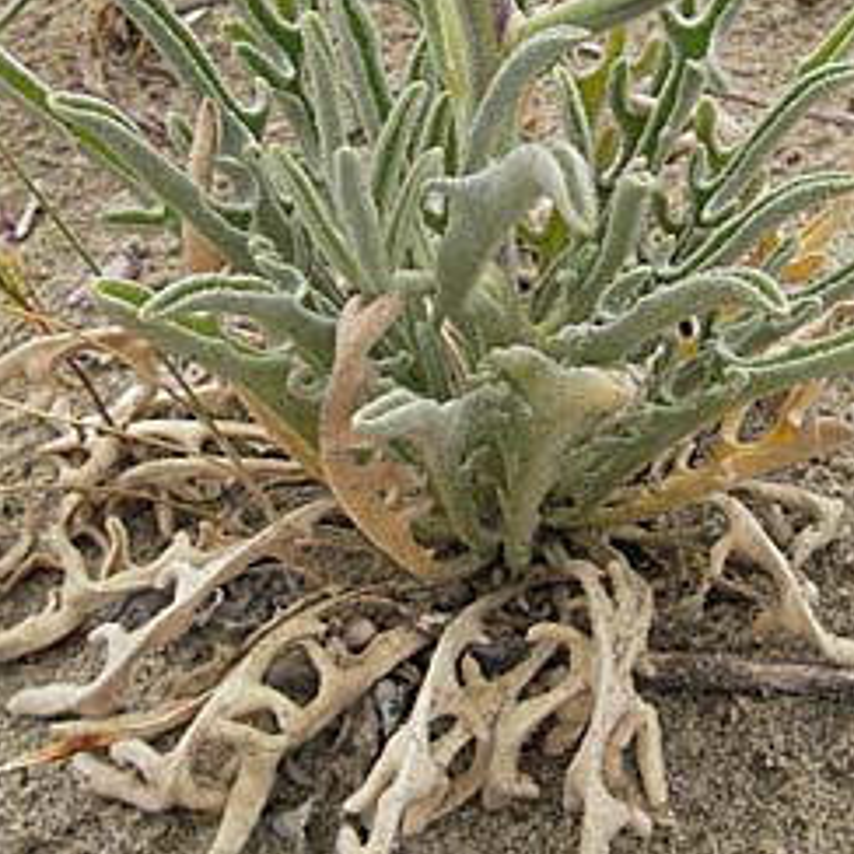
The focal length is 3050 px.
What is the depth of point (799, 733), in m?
0.506
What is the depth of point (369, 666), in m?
0.502
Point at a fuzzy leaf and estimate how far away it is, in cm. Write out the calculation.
Pixel: (505, 208)
Endpoints: (439, 267), (579, 155)
Apparent size = √((579 - 439)² + (267 - 155)²) = 179 px
Real size ≈ 2.5 cm
Distance from the camera = focal length × real size / apparent size = 3050 × 2.5 / 179 = 42.6 cm
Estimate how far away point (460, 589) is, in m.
0.520
